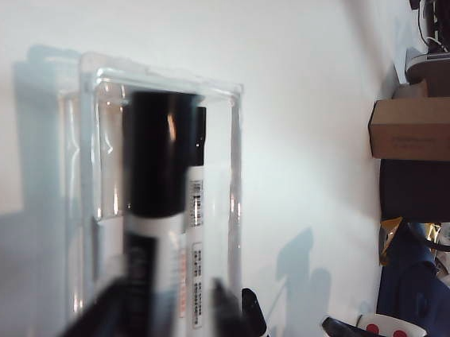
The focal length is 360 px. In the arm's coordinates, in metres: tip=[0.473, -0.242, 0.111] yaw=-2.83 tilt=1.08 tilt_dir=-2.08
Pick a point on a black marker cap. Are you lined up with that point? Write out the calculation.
Black marker cap: pixel (159, 118)
Going straight down, the gripper lands at: (31, 260)
Offset right in the picture ≈ 0.040 m
Offset up in the picture ≈ 0.060 m
Picture right, in the arm's axes = (cos(yaw), sin(yaw)) = (cos(-2.83), sin(-2.83)) = (-0.952, -0.307)
Picture up, in the arm's axes = (-sin(yaw), cos(yaw)) = (0.307, -0.952)
Move = offset right * picture right + offset up * picture up = 0.040 * (-0.952, -0.307) + 0.060 * (0.307, -0.952) = (-0.020, -0.069) m
Target = tip + move = (0.473, -0.242) + (-0.020, -0.069) = (0.453, -0.311) m
Distance to move = sqrt((-0.020)^2 + (-0.069)^2) = 0.072 m
Lined up (within 0.02 m)? 0.072 >= 0.02, so no
